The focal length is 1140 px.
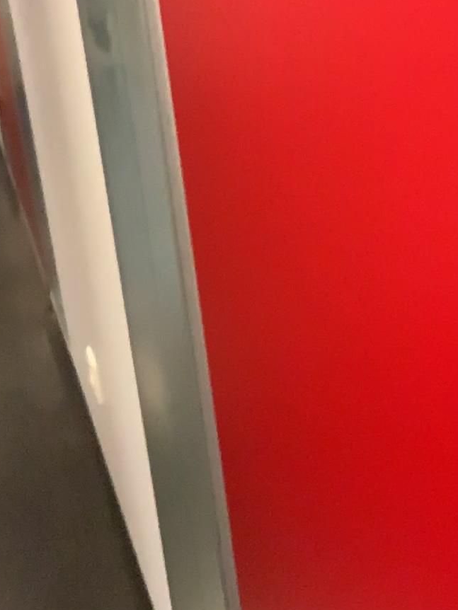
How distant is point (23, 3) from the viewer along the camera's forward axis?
1.85m

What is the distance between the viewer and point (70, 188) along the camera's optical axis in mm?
2113

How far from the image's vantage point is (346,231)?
0.58m

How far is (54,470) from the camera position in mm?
2633

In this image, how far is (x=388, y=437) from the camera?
59 cm

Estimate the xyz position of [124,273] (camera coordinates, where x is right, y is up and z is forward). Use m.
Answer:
(-0.15, 0.04, 1.61)

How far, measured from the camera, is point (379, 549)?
0.65 m

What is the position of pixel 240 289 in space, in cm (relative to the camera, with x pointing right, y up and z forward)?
(1, 1, 84)

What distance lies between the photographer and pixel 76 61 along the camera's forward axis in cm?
175

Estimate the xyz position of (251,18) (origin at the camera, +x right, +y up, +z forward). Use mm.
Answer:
(13, 166, 651)

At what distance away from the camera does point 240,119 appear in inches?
28.5

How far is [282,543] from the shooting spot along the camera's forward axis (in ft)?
2.94
